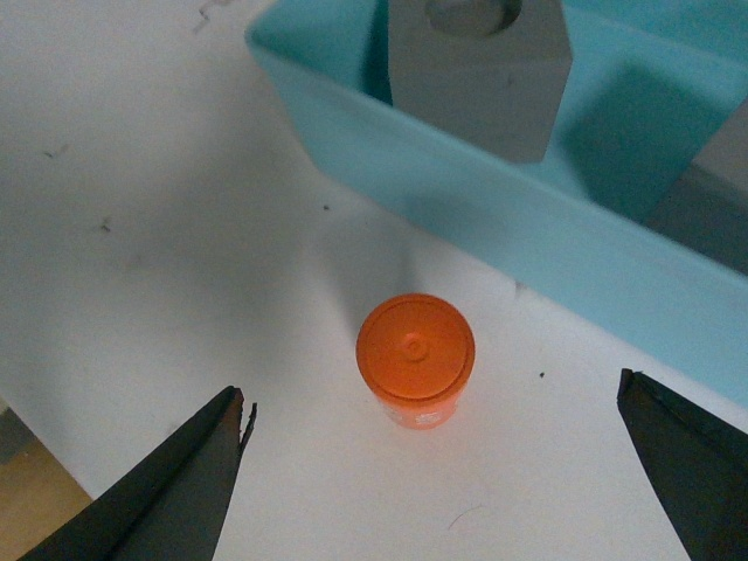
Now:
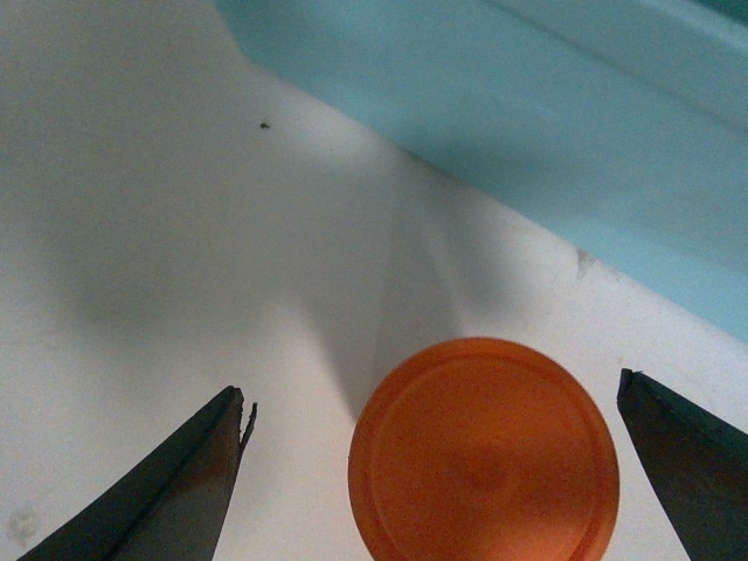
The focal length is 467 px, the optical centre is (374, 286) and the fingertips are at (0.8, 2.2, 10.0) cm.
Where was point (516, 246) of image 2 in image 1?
[475, 278]
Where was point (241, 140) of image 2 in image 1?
[311, 217]
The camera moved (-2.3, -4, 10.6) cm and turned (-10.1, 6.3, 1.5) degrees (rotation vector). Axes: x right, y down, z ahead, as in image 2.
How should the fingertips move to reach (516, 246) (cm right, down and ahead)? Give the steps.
Same point in image 1: (475, 278)
Lens distortion: small
Corrected for the turn = (475, 278) rotated by (10.1, -6.3, -1.5) degrees = (422, 193)
Disparity in x = 422 - 516 = -94 px
Pixels from centre = 422 - 374 = 48 px
Depth = (focal length × move right - pixels from centre × move ahead) / disparity = (467 × (-2.3) - 48 × 10.6) / (-94) = (-1074.1 - 508.8) / (-94) = -1582.9 / (-94) = 16.8 cm
Right of the camera = (x - centre x) × depth / focal length = (516 - 374) × 16.8 / 467 = 5.1 cm
Down from the camera = (y - centre y) × depth / focal length = (246 - 286) × 16.8 / 467 = -1.4 cm
From the fingertips = (right, down, depth) - fingertips = (5.1, -1.4, 16.8) - (0.8, 2.2, 10.0) = (4.3, -3.6, 6.8) cm
Would the fingertips close on that exact spot? no
